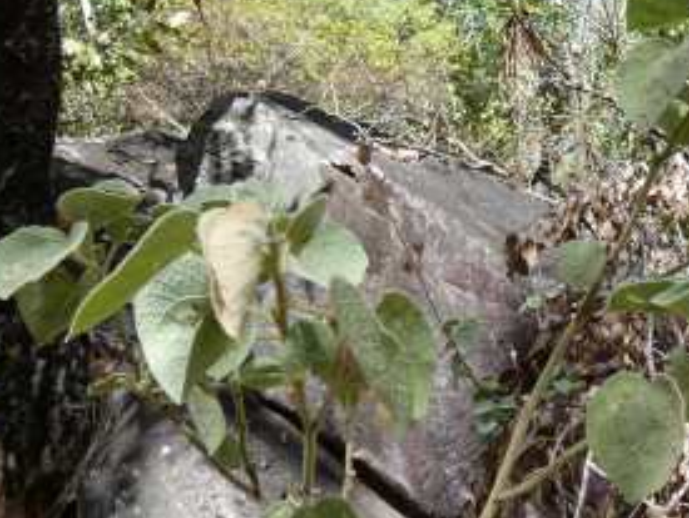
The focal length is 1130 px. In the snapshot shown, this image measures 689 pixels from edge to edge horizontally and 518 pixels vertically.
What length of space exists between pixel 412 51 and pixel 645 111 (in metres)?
12.0

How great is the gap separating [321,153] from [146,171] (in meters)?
1.49

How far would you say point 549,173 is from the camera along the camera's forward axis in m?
3.51

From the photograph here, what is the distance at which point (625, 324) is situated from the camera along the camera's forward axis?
1565 millimetres

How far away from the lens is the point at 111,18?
7441 millimetres

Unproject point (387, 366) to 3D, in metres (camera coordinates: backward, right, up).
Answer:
(-0.60, 0.02, -0.06)

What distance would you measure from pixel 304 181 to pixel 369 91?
26.2ft

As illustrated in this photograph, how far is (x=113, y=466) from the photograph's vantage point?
8.30 ft

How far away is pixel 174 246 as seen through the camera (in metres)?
0.56

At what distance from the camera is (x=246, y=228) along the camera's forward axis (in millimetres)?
525

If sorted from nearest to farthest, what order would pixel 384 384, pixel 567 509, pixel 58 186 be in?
pixel 384 384 → pixel 567 509 → pixel 58 186

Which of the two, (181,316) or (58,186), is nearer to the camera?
(181,316)

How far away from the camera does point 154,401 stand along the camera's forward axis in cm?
242

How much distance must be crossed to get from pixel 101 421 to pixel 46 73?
782 millimetres

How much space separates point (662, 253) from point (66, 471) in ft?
4.58

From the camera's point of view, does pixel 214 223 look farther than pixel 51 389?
No

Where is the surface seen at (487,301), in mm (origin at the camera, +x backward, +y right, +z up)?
(-2694, 342, -102)

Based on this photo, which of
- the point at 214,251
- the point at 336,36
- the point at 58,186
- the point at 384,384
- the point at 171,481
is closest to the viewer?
the point at 214,251

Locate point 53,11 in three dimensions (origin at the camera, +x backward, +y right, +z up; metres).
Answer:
(-2.47, -0.59, 0.51)

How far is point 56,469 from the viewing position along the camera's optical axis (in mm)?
2606

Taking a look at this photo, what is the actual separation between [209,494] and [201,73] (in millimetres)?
7293

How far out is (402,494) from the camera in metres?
2.50

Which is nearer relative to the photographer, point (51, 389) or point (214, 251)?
point (214, 251)
